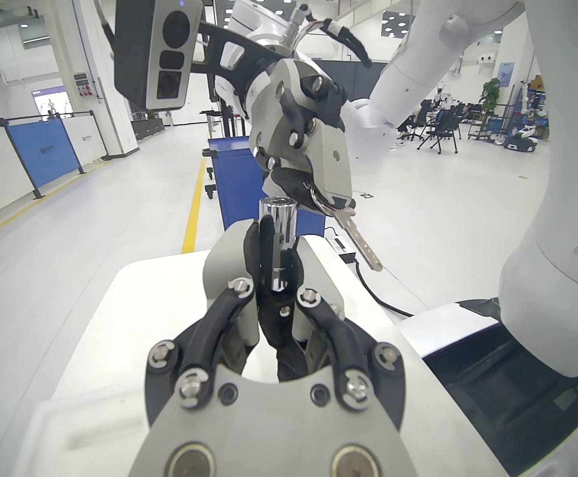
(1) Depth reading at the spot at pixel (54,77)?
A) 2.5m
B) 4.2m
Solution: B
(2) depth check: the chrome cylinder lock @ (277,217) beyond the spot at pixel (97,63)?
A) No
B) Yes
Solution: A
(3) Give the depth of the spot at pixel (441,340) relative to the camera.
A) 1.0m
B) 1.8m
C) 0.6m
Solution: C
(4) Is it more than 2m from the camera to the spot at pixel (123,169)?
A) Yes
B) No
Solution: A
(5) Distance of the chrome cylinder lock @ (277,217) relative to the spot at pixel (97,63)?
A) 2.6m
B) 1.6m
C) 6.7m
D) 4.2m
Solution: C
(6) How far is the spot at pixel (231,151) from where the picture was taken?
A) 1.0m
B) 1.8m
C) 0.6m
D) 0.3m
Solution: A
